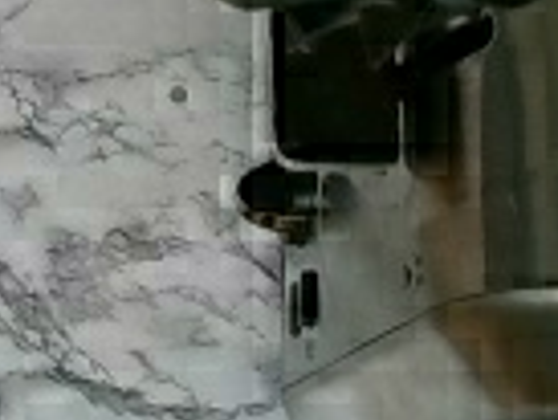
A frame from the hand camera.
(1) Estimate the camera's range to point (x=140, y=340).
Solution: ~15.7 inches
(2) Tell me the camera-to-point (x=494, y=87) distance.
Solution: ~10.1 inches
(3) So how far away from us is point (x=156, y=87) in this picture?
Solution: ~16.6 inches
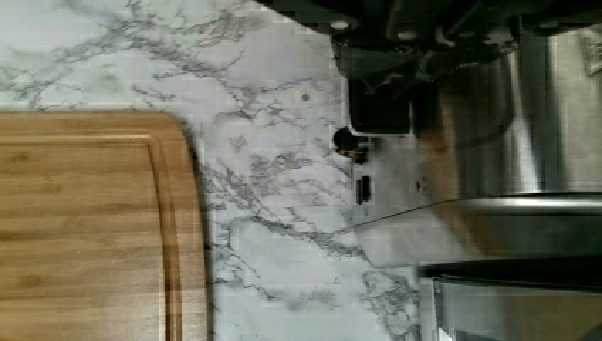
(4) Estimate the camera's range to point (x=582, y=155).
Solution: ~6.1 inches
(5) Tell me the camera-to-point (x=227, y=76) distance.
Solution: ~13.3 inches
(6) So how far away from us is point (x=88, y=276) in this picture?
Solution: ~11.0 inches
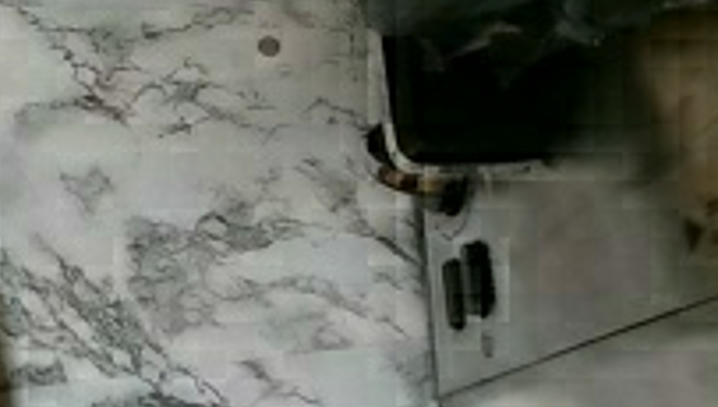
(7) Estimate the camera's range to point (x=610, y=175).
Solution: ~7.0 inches
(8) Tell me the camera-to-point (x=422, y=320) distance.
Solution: ~11.5 inches
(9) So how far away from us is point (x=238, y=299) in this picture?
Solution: ~11.1 inches
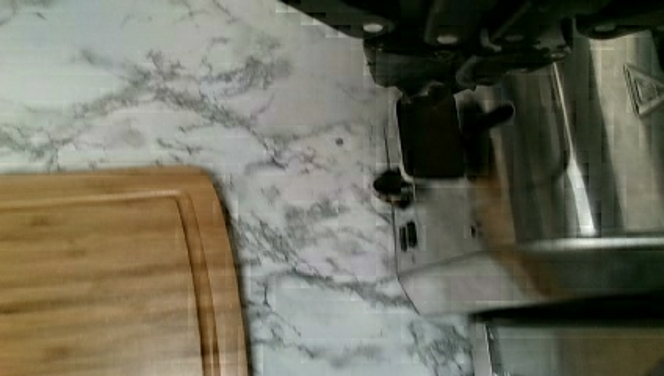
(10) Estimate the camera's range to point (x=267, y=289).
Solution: ~12.8 inches
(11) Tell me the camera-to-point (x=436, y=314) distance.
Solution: ~11.2 inches
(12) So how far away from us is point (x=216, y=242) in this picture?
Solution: ~12.2 inches
